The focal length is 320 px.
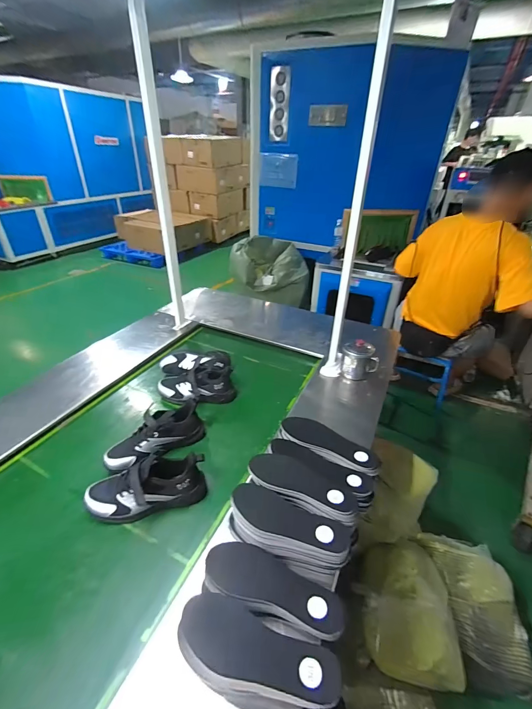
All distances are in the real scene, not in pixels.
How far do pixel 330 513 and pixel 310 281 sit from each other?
1927 millimetres

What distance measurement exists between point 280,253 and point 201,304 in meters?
1.228

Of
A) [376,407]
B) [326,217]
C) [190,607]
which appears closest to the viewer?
[190,607]

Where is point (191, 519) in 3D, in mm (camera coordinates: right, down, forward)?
(-157, 349, 665)

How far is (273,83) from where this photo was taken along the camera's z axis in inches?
79.67

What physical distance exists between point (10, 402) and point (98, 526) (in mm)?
499

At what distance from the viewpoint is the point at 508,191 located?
1.219 meters

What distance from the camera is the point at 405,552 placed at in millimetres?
953

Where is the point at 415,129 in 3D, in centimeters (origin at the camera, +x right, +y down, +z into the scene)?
(90.4, -135.8, 190.7)

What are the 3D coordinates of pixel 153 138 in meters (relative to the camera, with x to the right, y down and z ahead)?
(-0.336, -0.644, 0.943)

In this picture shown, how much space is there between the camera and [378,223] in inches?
83.65

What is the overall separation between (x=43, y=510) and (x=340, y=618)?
24.42 inches

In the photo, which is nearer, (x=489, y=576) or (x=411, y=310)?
(x=489, y=576)

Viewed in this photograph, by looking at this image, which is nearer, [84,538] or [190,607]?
[190,607]

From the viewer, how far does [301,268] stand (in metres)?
2.264

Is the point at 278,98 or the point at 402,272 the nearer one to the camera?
the point at 402,272

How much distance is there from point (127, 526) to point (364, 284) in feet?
5.941

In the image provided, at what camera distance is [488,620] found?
94.9cm

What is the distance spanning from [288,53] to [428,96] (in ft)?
2.815

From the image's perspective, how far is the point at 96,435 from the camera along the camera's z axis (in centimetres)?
83.4

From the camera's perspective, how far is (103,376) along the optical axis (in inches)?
40.30

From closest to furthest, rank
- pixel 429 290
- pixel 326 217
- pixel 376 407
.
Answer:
pixel 376 407 → pixel 429 290 → pixel 326 217

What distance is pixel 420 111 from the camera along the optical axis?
1840 millimetres
